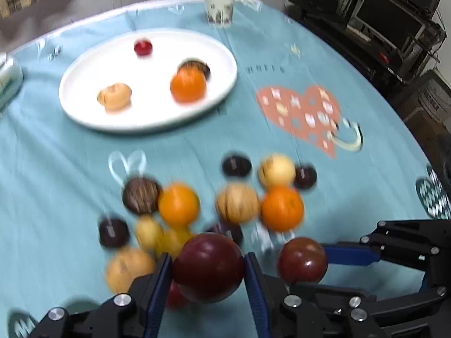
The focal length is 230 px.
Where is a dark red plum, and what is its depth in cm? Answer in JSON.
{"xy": [208, 267], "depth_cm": 10.4}
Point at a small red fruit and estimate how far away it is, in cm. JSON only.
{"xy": [143, 47], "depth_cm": 30.0}
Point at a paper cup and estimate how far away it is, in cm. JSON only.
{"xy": [218, 8], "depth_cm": 34.6}
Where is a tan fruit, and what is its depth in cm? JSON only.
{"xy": [114, 96], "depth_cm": 23.6}
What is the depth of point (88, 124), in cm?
21.5
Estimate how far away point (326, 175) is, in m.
0.253
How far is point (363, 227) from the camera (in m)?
0.227
